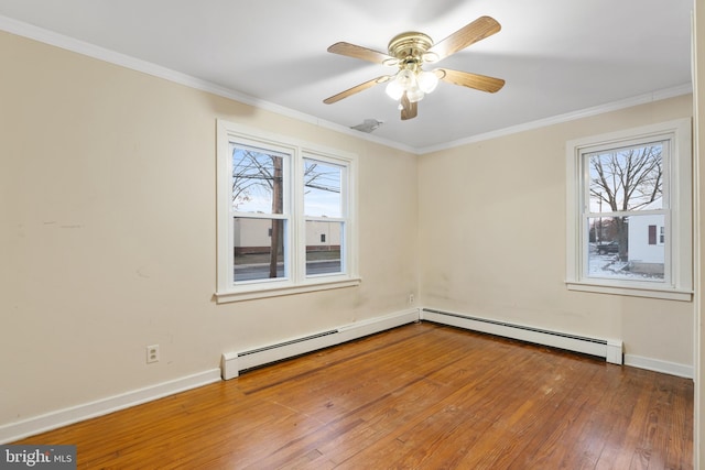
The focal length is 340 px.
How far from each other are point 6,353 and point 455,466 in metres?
2.68

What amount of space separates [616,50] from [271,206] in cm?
303

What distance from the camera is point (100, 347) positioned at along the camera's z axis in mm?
2334

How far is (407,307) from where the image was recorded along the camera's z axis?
4762 mm

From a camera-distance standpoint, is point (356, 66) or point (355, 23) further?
point (356, 66)

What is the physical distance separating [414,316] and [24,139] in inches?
171

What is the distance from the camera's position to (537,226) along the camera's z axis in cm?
380

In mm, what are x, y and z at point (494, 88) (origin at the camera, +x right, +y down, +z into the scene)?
(952, -985, 2281)

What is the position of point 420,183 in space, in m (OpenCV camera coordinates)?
(0.98, -0.75, 4.93)

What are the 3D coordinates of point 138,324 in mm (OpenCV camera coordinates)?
(-1573, 655, 2492)

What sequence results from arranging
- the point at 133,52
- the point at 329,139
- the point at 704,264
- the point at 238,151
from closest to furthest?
the point at 704,264
the point at 133,52
the point at 238,151
the point at 329,139

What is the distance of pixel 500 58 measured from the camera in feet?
8.13

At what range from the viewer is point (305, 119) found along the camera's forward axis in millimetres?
3580

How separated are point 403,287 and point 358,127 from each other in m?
2.26

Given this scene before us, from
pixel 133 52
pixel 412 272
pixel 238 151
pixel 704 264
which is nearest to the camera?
pixel 704 264

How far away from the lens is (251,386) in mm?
2752

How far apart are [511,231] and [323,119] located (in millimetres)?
2533

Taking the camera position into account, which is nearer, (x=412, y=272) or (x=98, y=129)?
(x=98, y=129)

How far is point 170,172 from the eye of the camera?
267 centimetres

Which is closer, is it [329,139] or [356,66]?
[356,66]

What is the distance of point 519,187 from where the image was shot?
3.94 meters

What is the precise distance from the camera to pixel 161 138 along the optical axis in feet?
8.60

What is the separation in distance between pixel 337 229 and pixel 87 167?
2420mm
